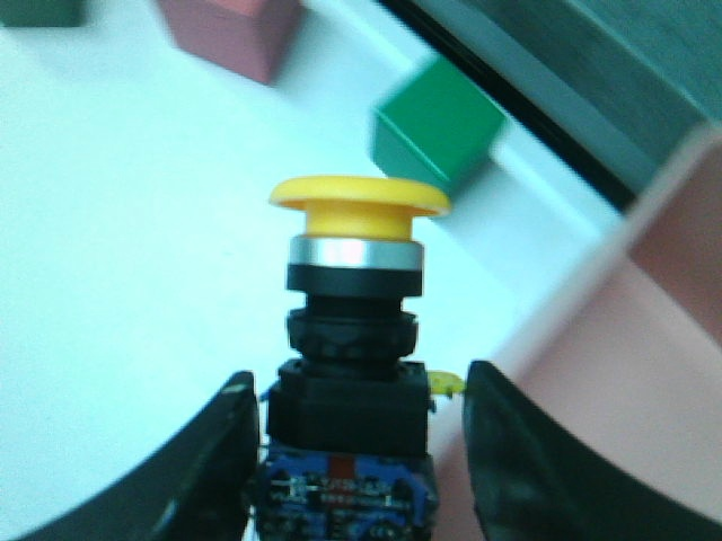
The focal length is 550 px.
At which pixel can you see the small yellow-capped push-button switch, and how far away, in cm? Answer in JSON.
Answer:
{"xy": [344, 497], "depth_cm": 9.2}

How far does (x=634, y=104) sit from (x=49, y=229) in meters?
0.286

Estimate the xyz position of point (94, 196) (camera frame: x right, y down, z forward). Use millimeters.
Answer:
(-141, -32, 289)

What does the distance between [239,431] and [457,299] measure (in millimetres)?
209

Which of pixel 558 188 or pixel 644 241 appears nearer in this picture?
pixel 644 241

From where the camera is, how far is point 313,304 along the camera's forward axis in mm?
105

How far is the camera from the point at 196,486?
75 millimetres

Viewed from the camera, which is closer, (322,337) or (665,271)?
(322,337)

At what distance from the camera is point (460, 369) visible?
0.283 metres

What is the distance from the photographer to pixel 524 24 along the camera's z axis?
0.841 ft

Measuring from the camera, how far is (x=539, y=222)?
0.306 meters

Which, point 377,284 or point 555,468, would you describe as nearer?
point 555,468

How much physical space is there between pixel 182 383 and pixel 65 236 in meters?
0.097

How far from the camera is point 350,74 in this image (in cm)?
31.9

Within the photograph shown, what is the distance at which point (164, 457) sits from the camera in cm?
8.1

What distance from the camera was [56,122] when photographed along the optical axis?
0.298 meters

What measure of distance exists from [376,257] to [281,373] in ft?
0.093

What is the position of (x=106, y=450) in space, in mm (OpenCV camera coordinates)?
(-121, 89, 260)
